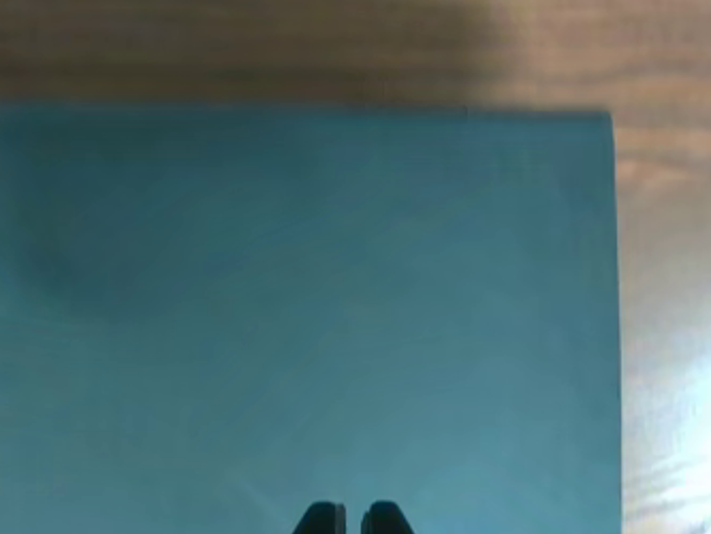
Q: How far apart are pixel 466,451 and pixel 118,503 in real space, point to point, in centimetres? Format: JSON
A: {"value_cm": 9.6}
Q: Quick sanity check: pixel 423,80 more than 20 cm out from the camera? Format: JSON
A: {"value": true}
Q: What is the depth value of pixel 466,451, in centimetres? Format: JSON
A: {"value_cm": 20.0}
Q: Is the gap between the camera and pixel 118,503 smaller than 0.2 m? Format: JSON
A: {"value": true}
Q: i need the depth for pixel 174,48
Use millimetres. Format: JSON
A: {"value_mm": 241}
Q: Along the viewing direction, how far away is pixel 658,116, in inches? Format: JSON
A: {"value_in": 13.0}
